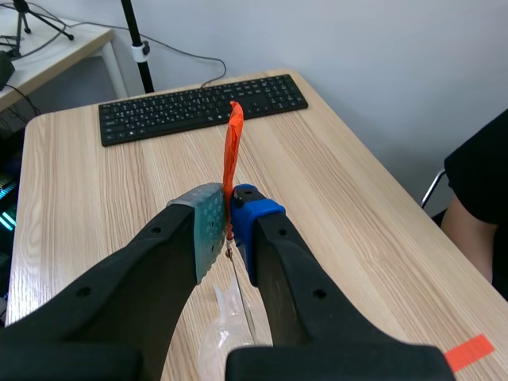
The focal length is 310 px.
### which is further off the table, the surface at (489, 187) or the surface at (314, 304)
surface at (314, 304)

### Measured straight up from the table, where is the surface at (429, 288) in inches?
0.0

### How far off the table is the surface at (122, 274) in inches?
13.2

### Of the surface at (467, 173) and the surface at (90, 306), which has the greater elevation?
surface at (90, 306)

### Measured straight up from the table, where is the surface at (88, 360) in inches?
13.9

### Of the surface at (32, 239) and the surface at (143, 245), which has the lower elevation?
surface at (32, 239)

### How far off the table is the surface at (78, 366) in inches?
13.9

